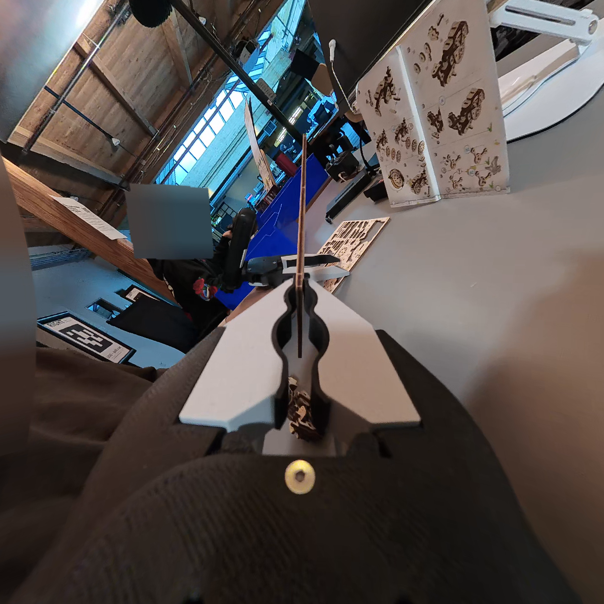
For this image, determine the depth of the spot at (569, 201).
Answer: 18.8 cm
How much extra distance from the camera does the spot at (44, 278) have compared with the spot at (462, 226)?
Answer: 384.7 cm
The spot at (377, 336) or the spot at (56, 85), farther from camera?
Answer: the spot at (56, 85)
